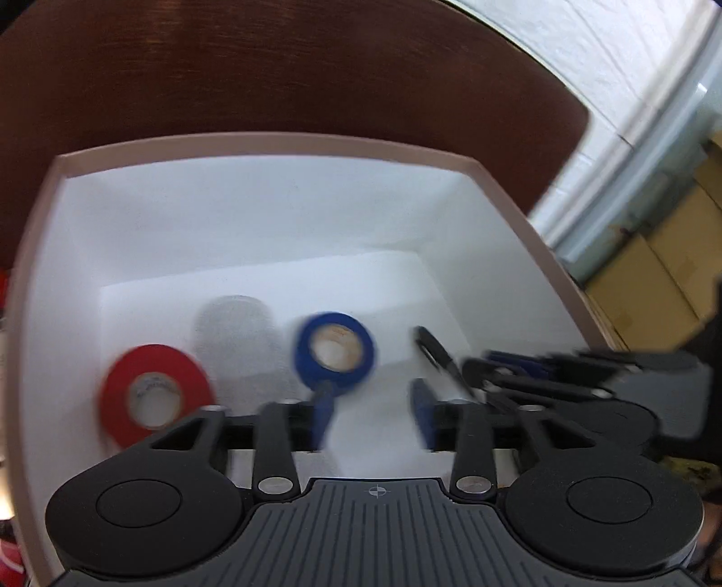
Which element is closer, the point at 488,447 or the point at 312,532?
the point at 312,532

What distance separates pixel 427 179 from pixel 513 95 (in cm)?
10.7

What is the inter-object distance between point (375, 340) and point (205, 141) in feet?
0.609

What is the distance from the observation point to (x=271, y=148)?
0.574ft

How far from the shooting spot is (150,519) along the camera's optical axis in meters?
0.043

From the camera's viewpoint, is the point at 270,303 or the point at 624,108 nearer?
the point at 270,303

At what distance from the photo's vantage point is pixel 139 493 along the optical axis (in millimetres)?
49

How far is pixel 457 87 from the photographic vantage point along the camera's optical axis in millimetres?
199

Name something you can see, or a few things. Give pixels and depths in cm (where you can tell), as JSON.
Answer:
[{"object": "red tape roll", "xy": [154, 397], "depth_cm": 16.2}, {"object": "blue tape roll", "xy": [334, 352], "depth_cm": 22.5}, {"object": "pen", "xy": [433, 352], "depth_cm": 26.5}, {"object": "grey mesh pouch", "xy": [234, 333]}]

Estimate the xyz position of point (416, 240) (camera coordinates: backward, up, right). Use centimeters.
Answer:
(-31.7, 6.3, 4.0)

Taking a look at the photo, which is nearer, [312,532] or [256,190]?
[312,532]

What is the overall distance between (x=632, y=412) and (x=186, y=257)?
27.9cm

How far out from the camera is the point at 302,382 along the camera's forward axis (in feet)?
0.716

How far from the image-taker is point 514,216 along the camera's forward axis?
0.231m

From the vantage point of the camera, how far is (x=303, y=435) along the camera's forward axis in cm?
9.5

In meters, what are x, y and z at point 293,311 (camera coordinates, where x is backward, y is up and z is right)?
(-0.249, -0.004, -0.060)

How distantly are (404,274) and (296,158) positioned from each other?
157mm

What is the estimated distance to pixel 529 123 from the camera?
25.2 centimetres
